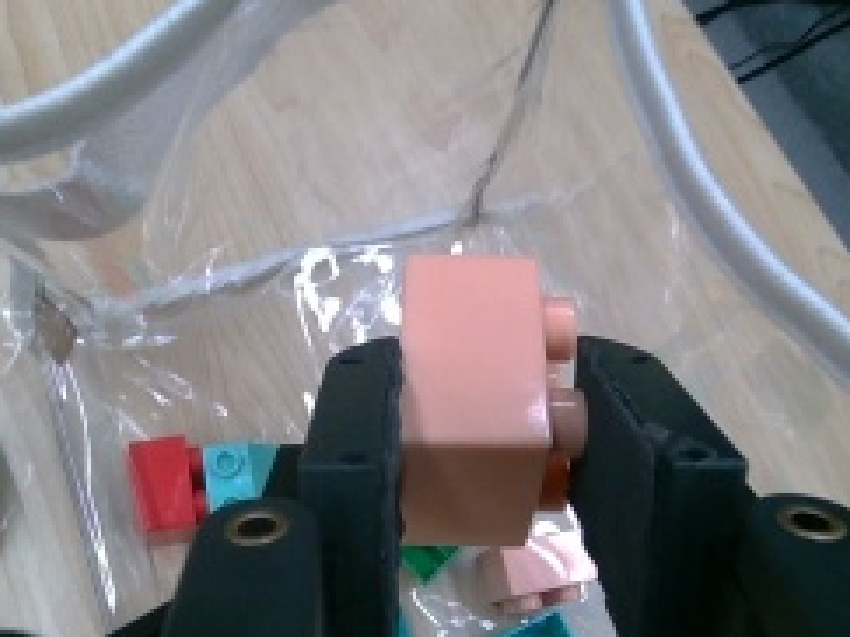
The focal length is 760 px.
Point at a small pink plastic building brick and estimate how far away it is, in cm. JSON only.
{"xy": [491, 418], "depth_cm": 9.5}
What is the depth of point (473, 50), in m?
0.40
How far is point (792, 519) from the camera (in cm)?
7.0
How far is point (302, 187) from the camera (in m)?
0.35
